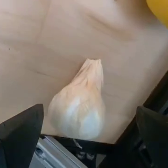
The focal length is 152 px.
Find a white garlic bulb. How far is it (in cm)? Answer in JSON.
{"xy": [79, 105], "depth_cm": 11.0}
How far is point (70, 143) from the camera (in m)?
0.170
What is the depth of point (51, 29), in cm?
11.0
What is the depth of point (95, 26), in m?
0.115
